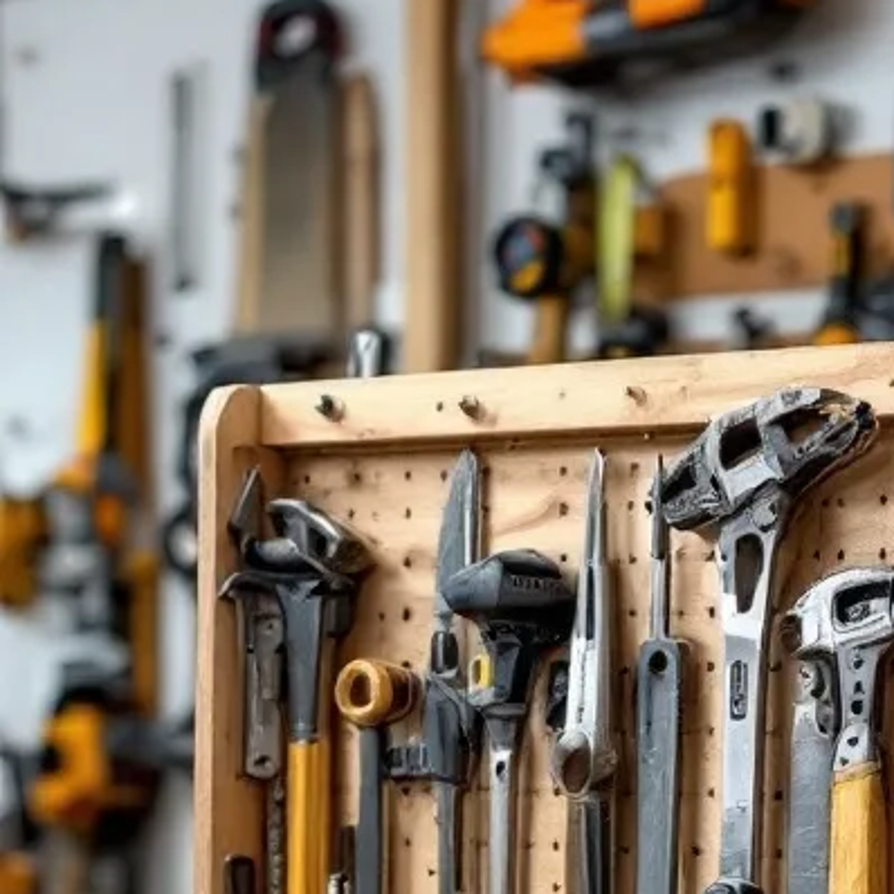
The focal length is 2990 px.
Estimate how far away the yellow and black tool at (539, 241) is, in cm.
370.7
